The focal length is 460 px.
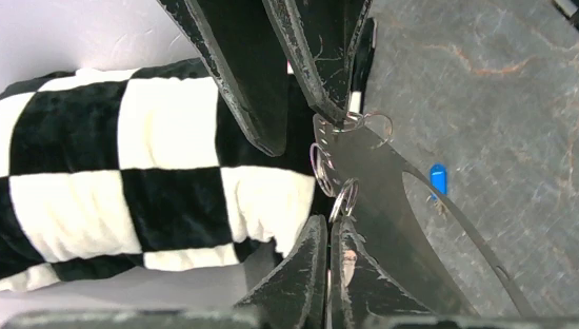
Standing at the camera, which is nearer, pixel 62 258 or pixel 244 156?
pixel 244 156

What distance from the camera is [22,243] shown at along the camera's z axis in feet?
2.217

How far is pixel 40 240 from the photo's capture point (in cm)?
67.9

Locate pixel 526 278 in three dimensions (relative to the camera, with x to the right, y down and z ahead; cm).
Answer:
(23.9, 11.5, 43.4)

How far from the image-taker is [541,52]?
18.91 inches

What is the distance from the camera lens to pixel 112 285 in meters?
0.793

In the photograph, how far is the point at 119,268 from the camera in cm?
73.8

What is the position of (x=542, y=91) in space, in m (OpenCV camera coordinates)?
(0.276, -0.080, 0.469)

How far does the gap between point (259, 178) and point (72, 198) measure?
26.1 cm

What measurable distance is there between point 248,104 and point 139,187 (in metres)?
0.552

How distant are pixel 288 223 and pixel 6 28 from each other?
563 mm

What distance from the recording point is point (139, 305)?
2.636ft

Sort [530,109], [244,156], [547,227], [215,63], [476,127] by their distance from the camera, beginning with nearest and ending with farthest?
[215,63]
[547,227]
[530,109]
[476,127]
[244,156]

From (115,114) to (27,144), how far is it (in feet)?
0.404

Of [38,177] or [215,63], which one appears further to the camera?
[38,177]

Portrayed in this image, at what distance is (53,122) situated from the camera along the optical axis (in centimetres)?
68.8

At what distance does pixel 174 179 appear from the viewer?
67.1cm

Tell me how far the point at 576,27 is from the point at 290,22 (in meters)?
0.451

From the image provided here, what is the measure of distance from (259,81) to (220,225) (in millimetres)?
546

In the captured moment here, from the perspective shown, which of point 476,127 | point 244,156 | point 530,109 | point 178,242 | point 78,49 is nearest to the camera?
point 530,109

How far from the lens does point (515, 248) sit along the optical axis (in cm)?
45.3

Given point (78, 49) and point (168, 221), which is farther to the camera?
point (78, 49)

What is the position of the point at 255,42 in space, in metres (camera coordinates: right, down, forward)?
(-0.012, -0.046, 0.175)
